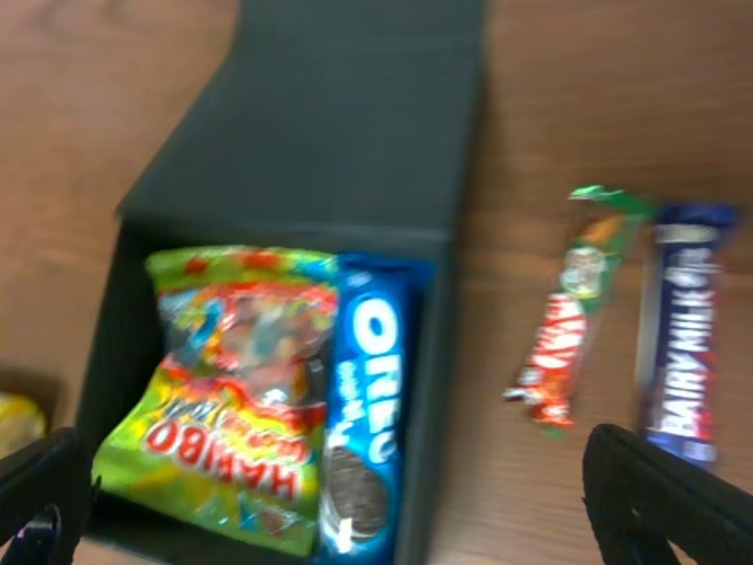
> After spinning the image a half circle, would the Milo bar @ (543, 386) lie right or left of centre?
left
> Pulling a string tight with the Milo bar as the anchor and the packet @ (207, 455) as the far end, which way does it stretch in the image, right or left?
left
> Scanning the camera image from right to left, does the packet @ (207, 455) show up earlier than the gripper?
no
